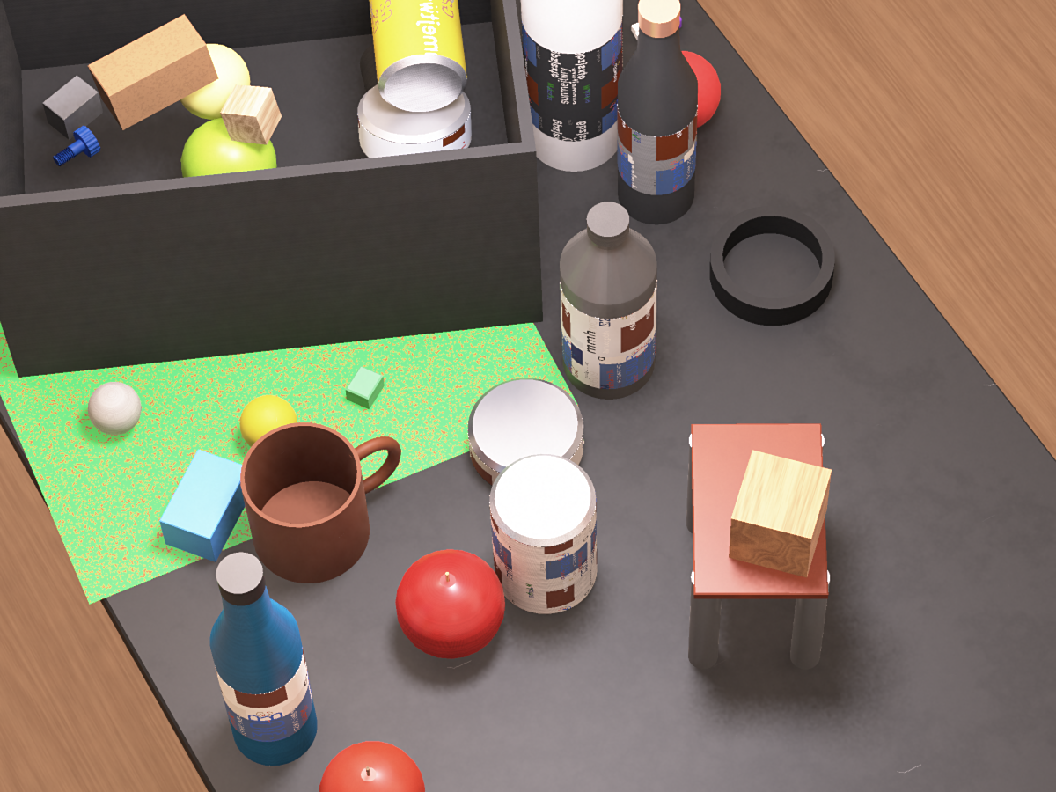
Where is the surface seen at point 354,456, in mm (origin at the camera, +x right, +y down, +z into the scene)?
(-123, 43, 2135)

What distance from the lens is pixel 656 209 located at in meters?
2.317

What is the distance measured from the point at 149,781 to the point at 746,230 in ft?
3.663

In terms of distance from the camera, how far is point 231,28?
2.409 meters

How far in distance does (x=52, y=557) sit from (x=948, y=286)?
3.443 ft

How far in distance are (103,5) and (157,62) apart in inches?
7.57

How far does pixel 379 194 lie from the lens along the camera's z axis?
2.126 m

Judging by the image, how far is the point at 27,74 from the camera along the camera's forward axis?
2423mm

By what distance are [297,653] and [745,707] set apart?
1.092 ft

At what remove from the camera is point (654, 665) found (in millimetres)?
2136

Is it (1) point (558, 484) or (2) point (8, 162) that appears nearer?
(1) point (558, 484)

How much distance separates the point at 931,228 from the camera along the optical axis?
11.344 feet

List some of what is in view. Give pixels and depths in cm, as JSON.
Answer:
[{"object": "block", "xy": [72, 106], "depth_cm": 237.0}]

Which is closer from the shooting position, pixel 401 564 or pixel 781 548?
pixel 781 548

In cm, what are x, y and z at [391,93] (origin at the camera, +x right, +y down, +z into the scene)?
(-10.1, -22.4, 222.3)

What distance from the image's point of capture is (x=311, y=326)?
226.1 cm

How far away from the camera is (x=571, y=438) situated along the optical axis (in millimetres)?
2195
